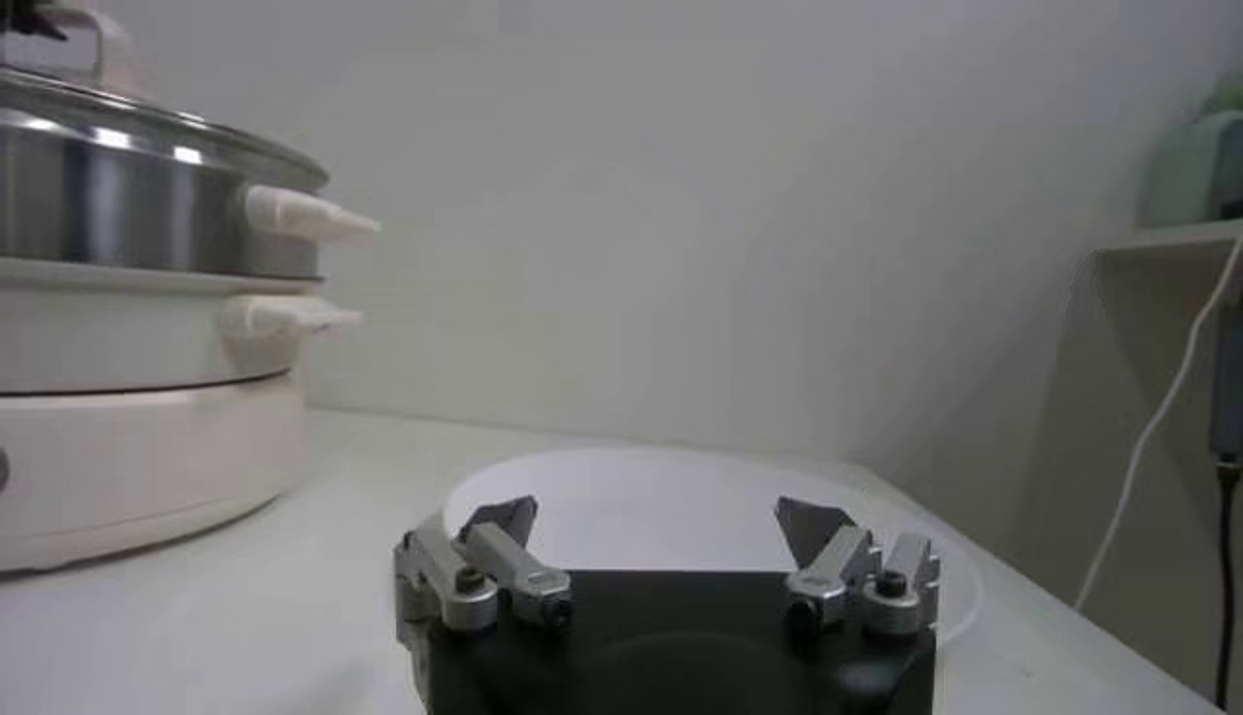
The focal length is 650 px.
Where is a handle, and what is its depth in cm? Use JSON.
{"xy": [286, 212], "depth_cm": 34.0}
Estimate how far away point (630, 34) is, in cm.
65.7
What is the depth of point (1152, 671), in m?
0.32
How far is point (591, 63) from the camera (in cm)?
66.0
